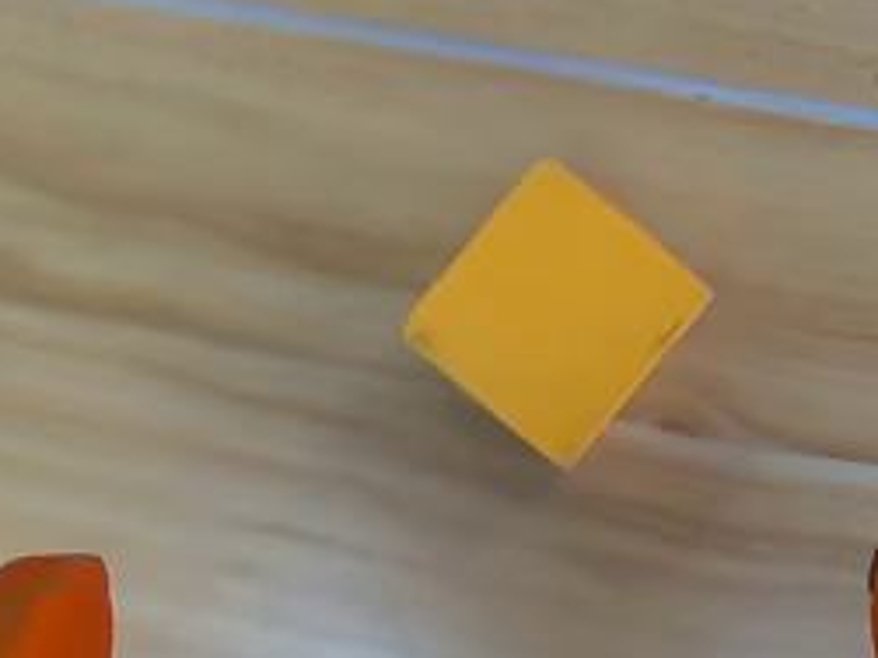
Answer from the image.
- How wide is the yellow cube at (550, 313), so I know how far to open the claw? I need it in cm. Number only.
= 3.8
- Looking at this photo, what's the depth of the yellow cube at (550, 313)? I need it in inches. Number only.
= 9.3
